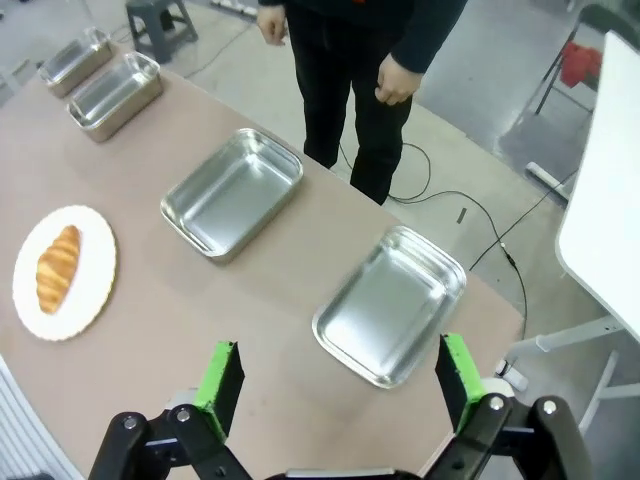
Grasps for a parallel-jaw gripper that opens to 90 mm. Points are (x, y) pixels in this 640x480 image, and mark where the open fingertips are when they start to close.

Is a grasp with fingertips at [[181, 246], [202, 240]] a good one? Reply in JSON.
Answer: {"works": false, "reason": "off_balance"}

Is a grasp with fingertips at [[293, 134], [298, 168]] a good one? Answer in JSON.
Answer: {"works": false, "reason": "finger_hits_object"}

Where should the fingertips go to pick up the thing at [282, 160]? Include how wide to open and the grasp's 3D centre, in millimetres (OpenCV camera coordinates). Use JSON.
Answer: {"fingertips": [[185, 252], [198, 234]], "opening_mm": 32, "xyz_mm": [-177, -5, 475]}

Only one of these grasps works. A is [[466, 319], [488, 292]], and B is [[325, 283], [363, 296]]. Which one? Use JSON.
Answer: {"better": "B", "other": "misses"}

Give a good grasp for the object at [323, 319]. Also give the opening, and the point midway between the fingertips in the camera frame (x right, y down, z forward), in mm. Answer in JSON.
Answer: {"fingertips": [[418, 329], [436, 343]], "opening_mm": 30, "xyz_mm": [134, 112, 433]}

